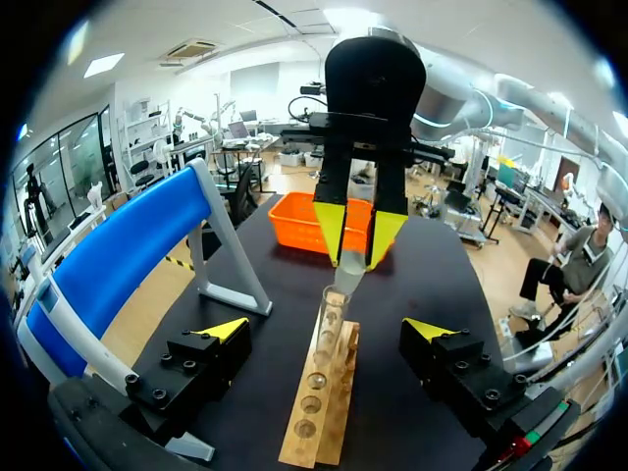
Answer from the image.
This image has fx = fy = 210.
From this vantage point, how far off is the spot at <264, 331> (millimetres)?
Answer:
330 mm
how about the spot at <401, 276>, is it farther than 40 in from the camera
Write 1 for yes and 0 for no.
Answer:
0
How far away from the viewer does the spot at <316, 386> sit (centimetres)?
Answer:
19.1 cm
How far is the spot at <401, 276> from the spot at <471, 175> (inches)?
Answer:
89.1 in
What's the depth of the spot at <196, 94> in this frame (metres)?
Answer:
3.473 m
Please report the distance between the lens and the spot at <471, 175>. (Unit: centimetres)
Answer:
187.3 cm
